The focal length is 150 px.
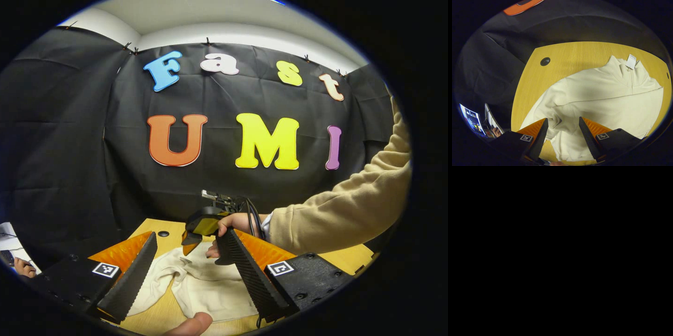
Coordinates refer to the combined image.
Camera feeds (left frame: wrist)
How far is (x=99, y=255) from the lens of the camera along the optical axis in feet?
0.198

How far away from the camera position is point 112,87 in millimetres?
578

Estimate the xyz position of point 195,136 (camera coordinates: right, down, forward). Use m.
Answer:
(-0.130, -0.171, 0.684)

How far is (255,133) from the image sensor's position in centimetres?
69.3

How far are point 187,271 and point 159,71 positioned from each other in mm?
1088

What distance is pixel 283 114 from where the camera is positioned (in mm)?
710

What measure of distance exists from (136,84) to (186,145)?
53.0 cm

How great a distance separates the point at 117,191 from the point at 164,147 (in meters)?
0.387

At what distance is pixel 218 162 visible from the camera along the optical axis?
2.271 ft

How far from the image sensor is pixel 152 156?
26.14 inches

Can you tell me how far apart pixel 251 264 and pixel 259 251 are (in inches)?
0.87

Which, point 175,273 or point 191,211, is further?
point 191,211

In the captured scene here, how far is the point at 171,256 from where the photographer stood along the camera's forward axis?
389mm

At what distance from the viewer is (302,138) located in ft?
2.358

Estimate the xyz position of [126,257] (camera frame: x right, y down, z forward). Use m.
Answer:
(-0.066, 0.075, 0.072)

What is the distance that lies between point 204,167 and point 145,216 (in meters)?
0.447

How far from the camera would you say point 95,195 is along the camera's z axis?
0.540 metres

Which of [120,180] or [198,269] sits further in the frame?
[120,180]

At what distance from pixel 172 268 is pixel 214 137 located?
0.628 metres

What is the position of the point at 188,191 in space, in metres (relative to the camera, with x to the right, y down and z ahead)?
(-0.165, 0.125, 0.686)
